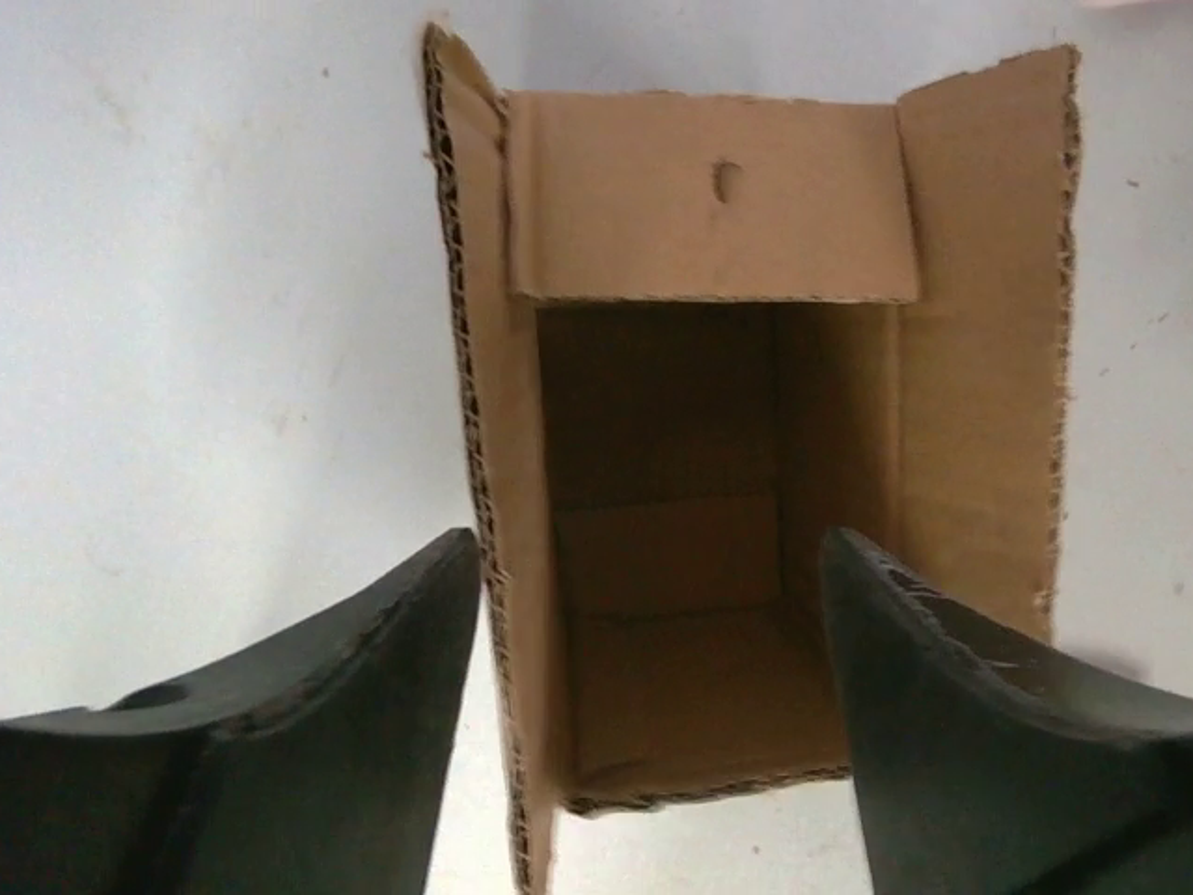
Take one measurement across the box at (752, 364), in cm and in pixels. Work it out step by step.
Real size ≈ 17.0 cm
Edge pixels: (752, 97), (752, 791)
Size in the image = 791 - 97 = 694 px
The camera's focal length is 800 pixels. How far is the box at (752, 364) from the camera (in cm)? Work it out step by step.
Distance = focal length * real size / size in the image = 800 * 17.0 / 694 = 19.6 cm
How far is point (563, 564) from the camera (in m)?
0.319
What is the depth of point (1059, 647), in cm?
35.2
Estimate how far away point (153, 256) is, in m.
0.297
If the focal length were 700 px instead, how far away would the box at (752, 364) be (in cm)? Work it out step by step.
Distance = focal length * real size / size in the image = 700 * 17.0 / 694 = 17.1 cm
